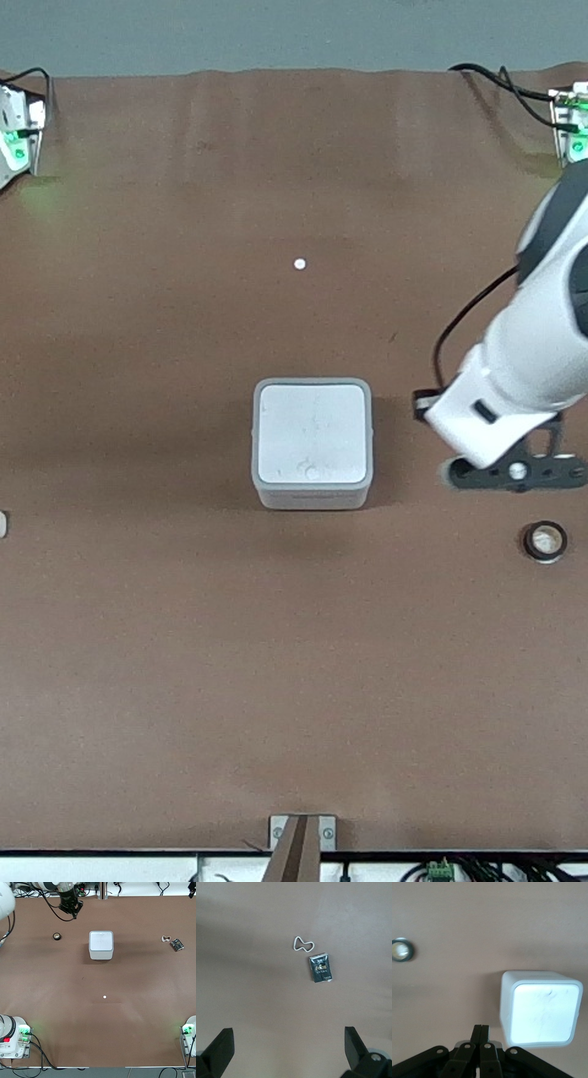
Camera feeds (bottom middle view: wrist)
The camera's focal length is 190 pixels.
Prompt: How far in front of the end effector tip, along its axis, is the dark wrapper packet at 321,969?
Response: I'd say 36.2 centimeters.

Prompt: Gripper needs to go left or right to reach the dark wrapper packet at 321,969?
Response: Right, no doubt.

